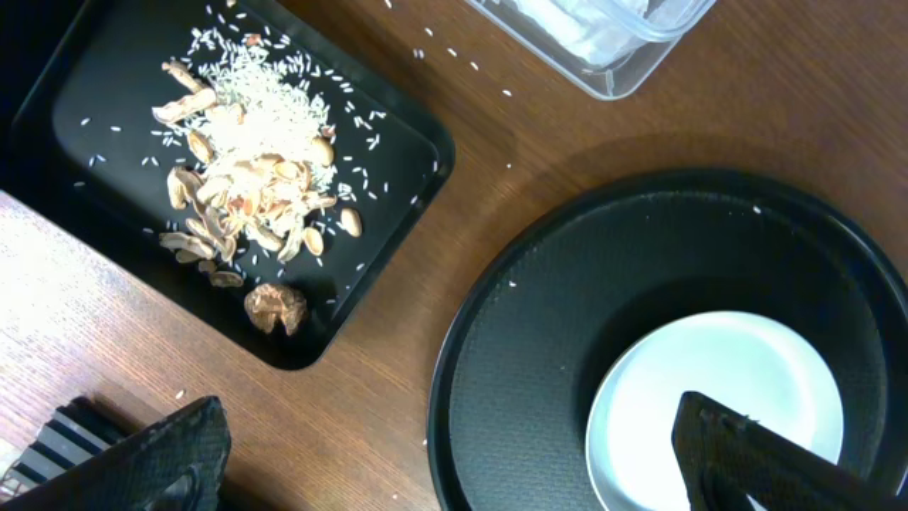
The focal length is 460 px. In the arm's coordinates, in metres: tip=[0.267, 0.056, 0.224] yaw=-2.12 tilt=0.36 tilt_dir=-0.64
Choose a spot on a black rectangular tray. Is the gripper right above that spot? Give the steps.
Black rectangular tray: at (102, 84)
Going straight down, the gripper lands at: (442, 273)
Offset right in the image: about -0.229 m
Offset up in the image: about 0.126 m
Image right, in the arm's axes = (cos(yaw), sin(yaw)) = (cos(-2.12), sin(-2.12)) = (-0.522, -0.853)
Image up, in the arm's axes = (-sin(yaw), cos(yaw)) = (0.853, -0.522)
Move = offset right * image right + offset up * image up = -0.229 * (-0.522, -0.853) + 0.126 * (0.853, -0.522) = (0.227, 0.130) m
New position = tip + move = (0.267, 0.056) + (0.227, 0.130) = (0.494, 0.186) m
Length of the move = sqrt(0.227^2 + 0.130^2) = 0.262 m
Lined up (within 0.02 m)? 0.262 >= 0.02, so no
